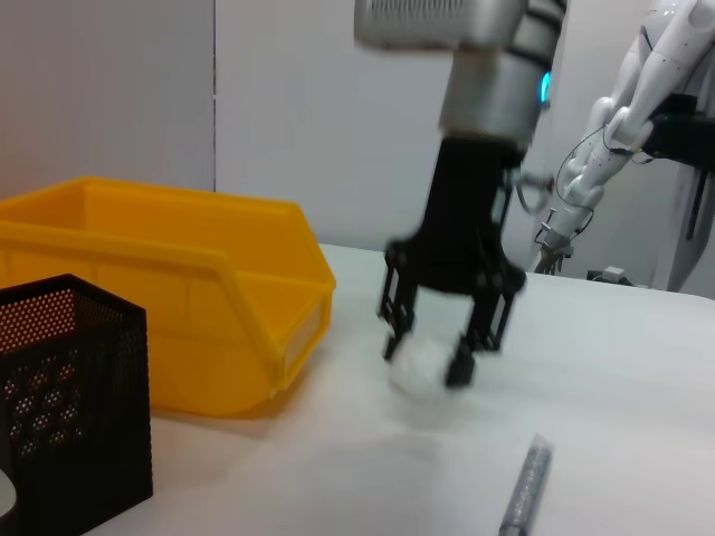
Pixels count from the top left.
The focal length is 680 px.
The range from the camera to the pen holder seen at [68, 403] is 31.3 centimeters.
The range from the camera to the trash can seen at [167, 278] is 40.9 centimeters.
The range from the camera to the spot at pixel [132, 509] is 35.9 centimeters.
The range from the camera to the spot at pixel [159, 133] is 71.1 centimeters.
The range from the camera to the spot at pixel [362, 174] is 82.3 centimeters.
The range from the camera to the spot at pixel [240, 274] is 53.2 centimeters.
